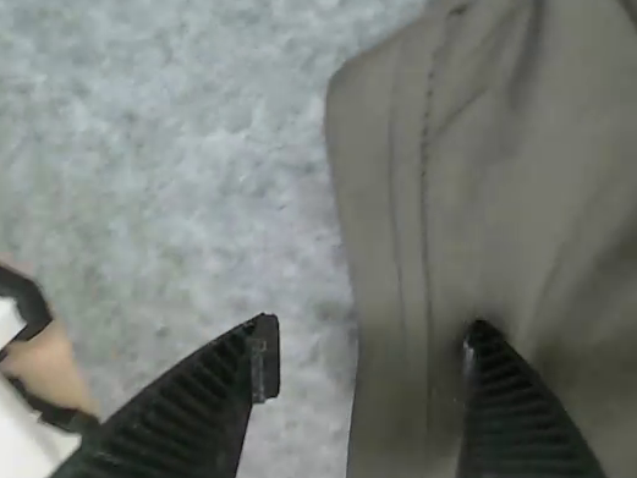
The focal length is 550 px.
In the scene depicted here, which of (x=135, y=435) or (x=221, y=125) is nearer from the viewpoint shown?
(x=135, y=435)

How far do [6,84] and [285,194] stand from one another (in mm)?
65

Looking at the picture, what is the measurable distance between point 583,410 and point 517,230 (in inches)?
1.76

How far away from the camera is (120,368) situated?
0.526 ft

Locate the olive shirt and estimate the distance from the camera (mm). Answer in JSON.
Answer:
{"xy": [552, 132], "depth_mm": 100}

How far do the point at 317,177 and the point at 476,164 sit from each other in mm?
32

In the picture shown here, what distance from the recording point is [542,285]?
115mm

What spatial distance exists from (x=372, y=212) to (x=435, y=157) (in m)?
0.018

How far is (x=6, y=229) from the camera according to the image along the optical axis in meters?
0.142

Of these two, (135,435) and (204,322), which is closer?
(135,435)

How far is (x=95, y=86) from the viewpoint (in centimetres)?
11.6

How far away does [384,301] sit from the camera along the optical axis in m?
0.127

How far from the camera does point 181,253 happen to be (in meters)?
0.134

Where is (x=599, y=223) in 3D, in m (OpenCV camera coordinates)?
(0.054, -0.003, 0.107)

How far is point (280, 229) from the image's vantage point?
0.406ft

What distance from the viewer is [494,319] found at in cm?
12.0

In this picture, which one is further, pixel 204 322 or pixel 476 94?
pixel 204 322

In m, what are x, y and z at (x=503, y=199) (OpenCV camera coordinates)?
(0.036, -0.008, 0.108)
